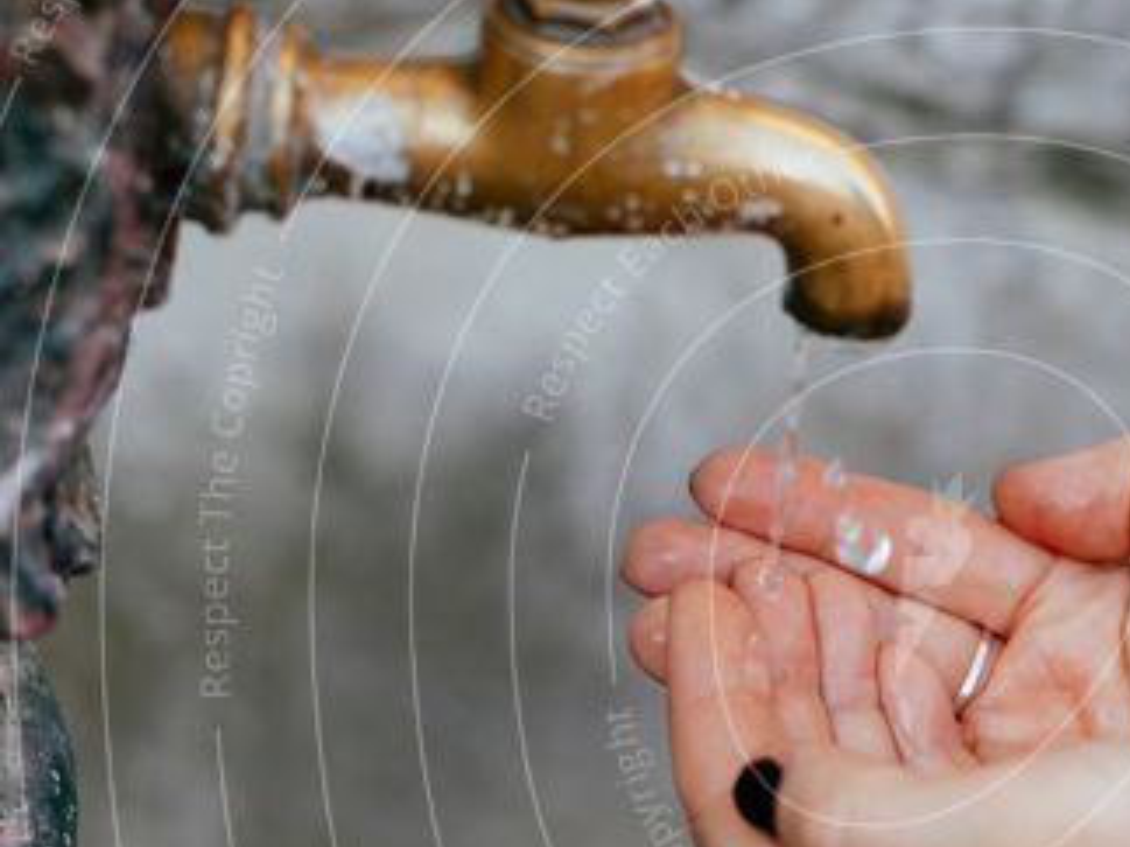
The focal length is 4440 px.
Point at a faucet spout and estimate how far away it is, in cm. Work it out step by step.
Position in the image: (551, 99)
Edge pixels: (173, 29), (879, 169)
Size in the image = sqrt((879 - 173)^2 + (169 - 29)^2) = 720 px
Actual size ≈ 10.4 cm
Distance = focal length * actual size / size in the image = 4440 * 10.4 / 720 = 64.1 cm
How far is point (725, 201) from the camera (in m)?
0.653
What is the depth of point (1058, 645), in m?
0.761
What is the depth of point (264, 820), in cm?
89.5
